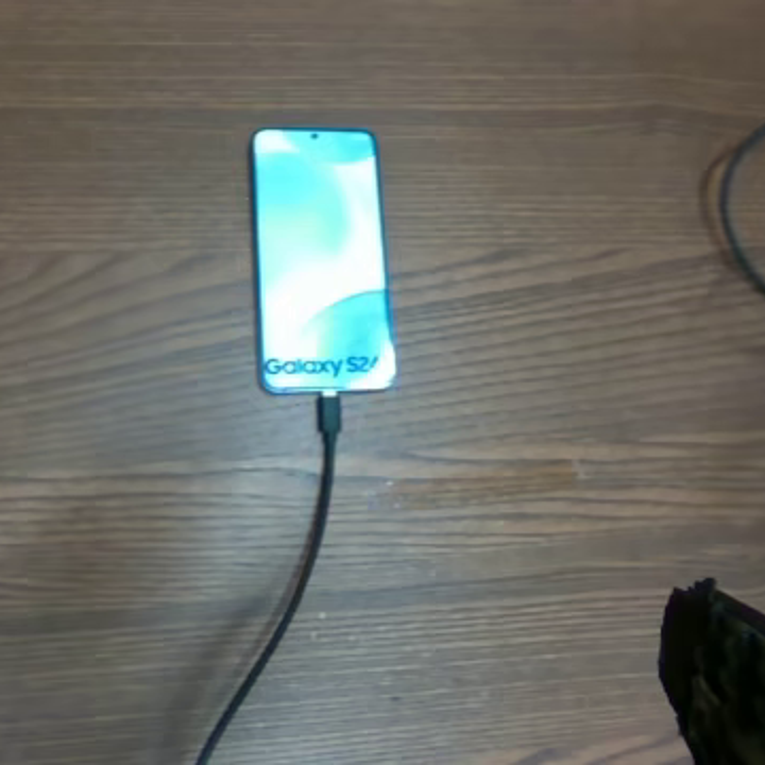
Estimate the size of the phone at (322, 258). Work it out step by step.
True size ≈ 15.6 cm
Edges: (317, 130), (328, 389)
Apparent size = √((328 − 317)² + (389 − 130)²) = 259 px
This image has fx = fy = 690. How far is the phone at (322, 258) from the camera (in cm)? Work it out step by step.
Depth = focal length × true size / apparent size = 690 × 15.6 / 259 = 41.6 cm
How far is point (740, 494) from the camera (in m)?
0.414
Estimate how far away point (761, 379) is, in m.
0.431
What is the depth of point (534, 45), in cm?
45.7
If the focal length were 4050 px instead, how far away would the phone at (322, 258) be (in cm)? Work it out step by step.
Depth = focal length × true size / apparent size = 4050 × 15.6 / 259 = 243.9 cm
